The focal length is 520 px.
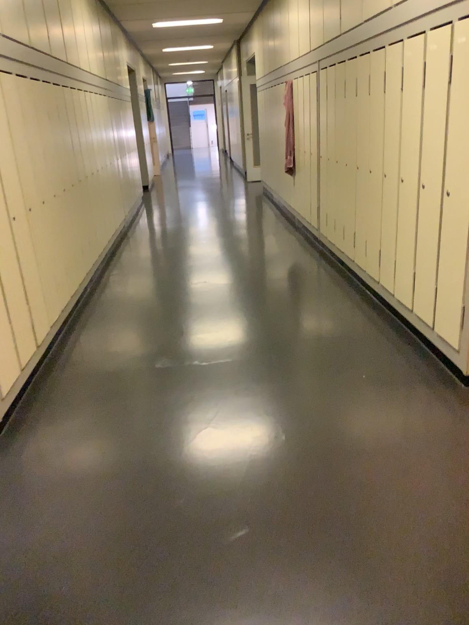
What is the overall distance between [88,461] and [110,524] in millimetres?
449

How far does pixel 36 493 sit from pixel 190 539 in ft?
2.43

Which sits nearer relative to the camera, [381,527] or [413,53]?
[381,527]

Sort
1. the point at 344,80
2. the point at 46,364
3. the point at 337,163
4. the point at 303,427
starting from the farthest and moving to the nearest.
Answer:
the point at 337,163 → the point at 344,80 → the point at 46,364 → the point at 303,427

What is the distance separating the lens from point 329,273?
15.4 feet

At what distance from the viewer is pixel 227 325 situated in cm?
378

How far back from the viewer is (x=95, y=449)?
2.46 meters

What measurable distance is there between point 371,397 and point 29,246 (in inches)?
84.9

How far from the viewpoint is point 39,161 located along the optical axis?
3525 millimetres

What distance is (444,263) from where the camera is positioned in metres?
2.77

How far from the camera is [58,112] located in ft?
13.8

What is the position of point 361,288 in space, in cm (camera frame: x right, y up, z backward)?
(105, 14, -427)

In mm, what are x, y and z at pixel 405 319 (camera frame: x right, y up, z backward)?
(1162, -96, -3533)

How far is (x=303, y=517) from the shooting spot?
1958mm

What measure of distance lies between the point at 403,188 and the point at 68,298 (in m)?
2.52

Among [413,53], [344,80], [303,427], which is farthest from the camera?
[344,80]

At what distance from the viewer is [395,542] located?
5.96ft

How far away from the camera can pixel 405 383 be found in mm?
2830

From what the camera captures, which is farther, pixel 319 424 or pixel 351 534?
pixel 319 424

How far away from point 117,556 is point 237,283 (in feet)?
9.90

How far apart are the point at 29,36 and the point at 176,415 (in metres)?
2.90

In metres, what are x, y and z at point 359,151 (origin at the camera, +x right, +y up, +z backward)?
(0.96, 1.18, -3.98)

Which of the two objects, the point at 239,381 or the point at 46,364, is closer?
the point at 239,381
